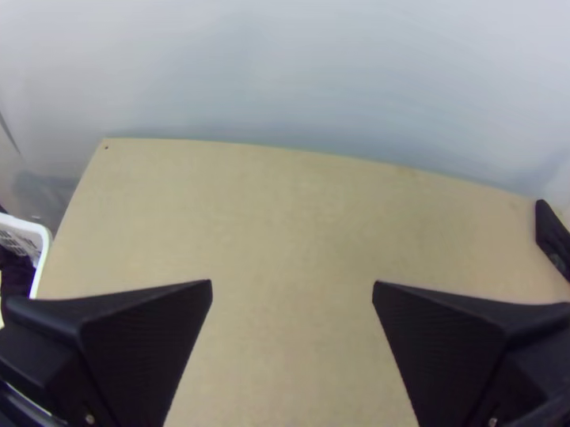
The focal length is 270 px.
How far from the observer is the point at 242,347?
0.969 feet

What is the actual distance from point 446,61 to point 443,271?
338mm

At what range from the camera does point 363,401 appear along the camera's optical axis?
0.879ft

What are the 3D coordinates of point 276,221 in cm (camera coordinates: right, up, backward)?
(-1.2, -1.2, -39.0)

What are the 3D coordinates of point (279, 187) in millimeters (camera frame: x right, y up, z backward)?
(-8, 40, -421)

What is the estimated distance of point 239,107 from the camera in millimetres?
431

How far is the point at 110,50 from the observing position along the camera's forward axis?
31.0 centimetres

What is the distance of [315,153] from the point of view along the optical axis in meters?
0.47

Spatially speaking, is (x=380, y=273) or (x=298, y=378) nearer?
(x=298, y=378)

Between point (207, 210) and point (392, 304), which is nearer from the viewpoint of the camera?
point (392, 304)

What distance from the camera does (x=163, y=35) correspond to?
1.007ft

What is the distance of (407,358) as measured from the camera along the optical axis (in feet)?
0.25

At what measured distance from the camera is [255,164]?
441mm

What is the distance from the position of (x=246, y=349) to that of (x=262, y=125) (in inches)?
14.17

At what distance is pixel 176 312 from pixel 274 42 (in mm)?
375

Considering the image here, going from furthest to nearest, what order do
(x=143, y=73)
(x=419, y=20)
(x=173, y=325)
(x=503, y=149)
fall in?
(x=503, y=149)
(x=143, y=73)
(x=419, y=20)
(x=173, y=325)

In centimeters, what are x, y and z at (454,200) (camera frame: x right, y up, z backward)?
(32.5, 2.7, -45.1)

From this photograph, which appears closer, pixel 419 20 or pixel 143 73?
pixel 419 20

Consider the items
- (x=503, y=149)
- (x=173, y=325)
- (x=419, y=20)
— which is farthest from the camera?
(x=503, y=149)

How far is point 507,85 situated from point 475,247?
12.29 inches

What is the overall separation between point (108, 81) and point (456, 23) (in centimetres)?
56.3

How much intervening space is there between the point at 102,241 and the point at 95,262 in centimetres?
3.4

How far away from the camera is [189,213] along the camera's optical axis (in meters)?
0.38
